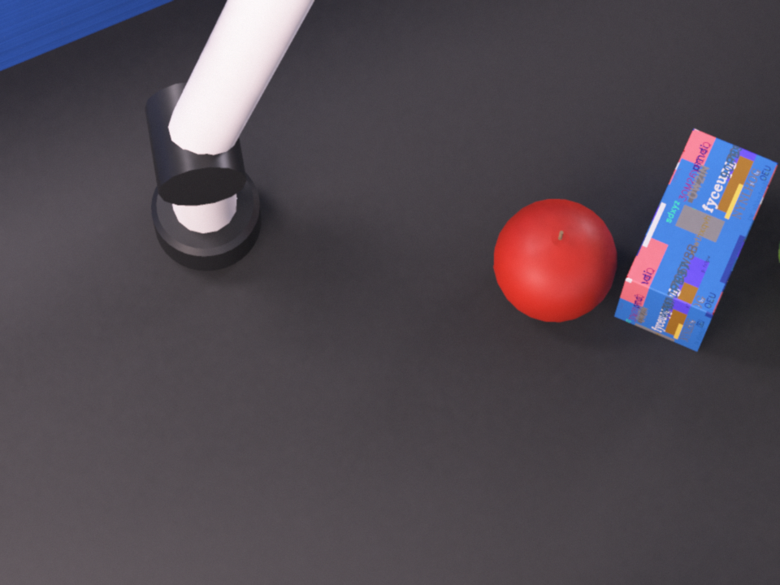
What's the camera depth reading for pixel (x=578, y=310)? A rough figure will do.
In this image, the depth of pixel (x=578, y=310) is roughly 1.5 m.
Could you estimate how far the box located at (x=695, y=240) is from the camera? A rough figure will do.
Along the camera's viewing axis, the box located at (x=695, y=240) is 1.5 m out.
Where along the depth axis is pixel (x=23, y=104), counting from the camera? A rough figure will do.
Pixel (x=23, y=104) appears at a camera distance of 1.6 m.
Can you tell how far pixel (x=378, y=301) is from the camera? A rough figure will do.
The distance between the camera and pixel (x=378, y=301) comes out to 1.5 m.
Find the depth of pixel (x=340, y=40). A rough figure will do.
In camera coordinates, pixel (x=340, y=40) has a depth of 1.6 m.
